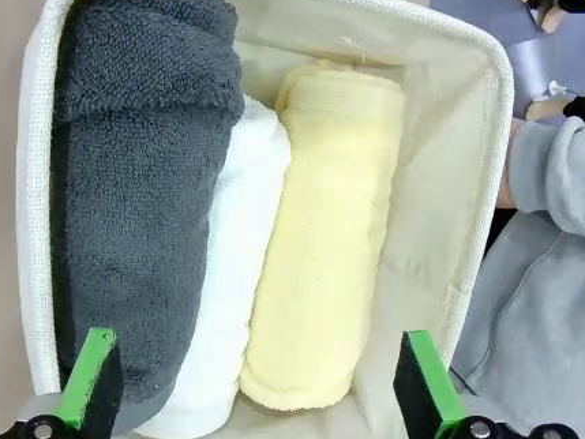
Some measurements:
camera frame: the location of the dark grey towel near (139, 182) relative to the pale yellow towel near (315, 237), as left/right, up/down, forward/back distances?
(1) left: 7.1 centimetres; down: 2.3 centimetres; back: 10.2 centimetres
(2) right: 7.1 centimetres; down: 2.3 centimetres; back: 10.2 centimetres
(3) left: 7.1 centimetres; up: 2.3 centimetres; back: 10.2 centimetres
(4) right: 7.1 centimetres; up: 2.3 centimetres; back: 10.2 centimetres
(3)

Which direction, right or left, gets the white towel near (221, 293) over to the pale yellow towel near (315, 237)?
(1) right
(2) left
(1)

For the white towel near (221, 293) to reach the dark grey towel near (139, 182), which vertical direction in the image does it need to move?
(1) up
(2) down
(1)

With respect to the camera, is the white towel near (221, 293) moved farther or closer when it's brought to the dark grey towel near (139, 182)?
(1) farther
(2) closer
(2)

